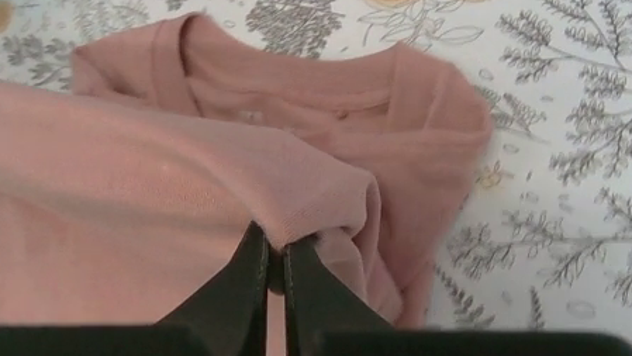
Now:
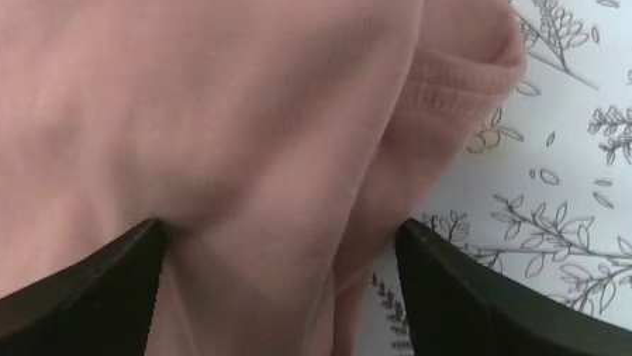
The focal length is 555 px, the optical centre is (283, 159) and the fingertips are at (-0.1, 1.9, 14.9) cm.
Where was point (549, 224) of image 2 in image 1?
[537, 225]
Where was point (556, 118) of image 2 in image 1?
[530, 163]
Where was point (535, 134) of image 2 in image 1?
[520, 173]
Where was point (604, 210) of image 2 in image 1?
[567, 213]
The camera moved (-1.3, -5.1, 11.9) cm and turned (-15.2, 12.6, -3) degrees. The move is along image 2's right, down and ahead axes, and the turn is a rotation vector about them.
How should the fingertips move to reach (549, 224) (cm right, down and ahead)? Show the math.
Same point in image 1: (537, 225)
Lens distortion: small
With the camera's turn undone = (537, 225) rotated by (15.2, -12.6, 3) degrees = (401, 86)
Parallax in x = 401 - 549 = -148 px
Pixels from centre = 401 - 283 = 118 px
Depth = (focal length · move right - pixels from centre · move ahead) / parallax = (555 · (-1.3) - 118 · 11.9) / (-148) = (-721.5 - 1404.2) / (-148) = -2125.7 / (-148) = 14.4 cm
Right of the camera = (x - centre x) · depth / focal length = (549 - 283) · 14.4 / 555 = 6.9 cm
Down from the camera = (y - centre y) · depth / focal length = (224 - 159) · 14.4 / 555 = 1.7 cm
From the fingertips = (right, down, depth) - fingertips = (6.9, 1.7, 14.4) - (-0.1, 1.9, 14.9) = (7.0, -0.2, -0.5) cm
Is that point where the fingertips would close? no
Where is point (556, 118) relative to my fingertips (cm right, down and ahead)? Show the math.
Same point in image 1: (530, 163)
Lens distortion: small
With the camera's turn undone = (530, 163) rotated by (15.2, -12.6, 3) degrees = (403, 27)
Parallax in x = 403 - 556 = -153 px
Pixels from centre = 403 - 283 = 120 px
Depth = (focal length · move right - pixels from centre · move ahead) / parallax = (555 · (-1.3) - 120 · 11.9) / (-153) = (-721.5 - 1428) / (-153) = -2149.5 / (-153) = 14.0 cm
Right of the camera = (x - centre x) · depth / focal length = (556 - 283) · 14.0 / 555 = 6.9 cm
Down from the camera = (y - centre y) · depth / focal length = (118 - 159) · 14.0 / 555 = -1.0 cm
From the fingertips = (right, down, depth) - fingertips = (6.9, -1.0, 14.0) - (-0.1, 1.9, 14.9) = (7.0, -2.9, -0.9) cm
Is that point where the fingertips would close? no
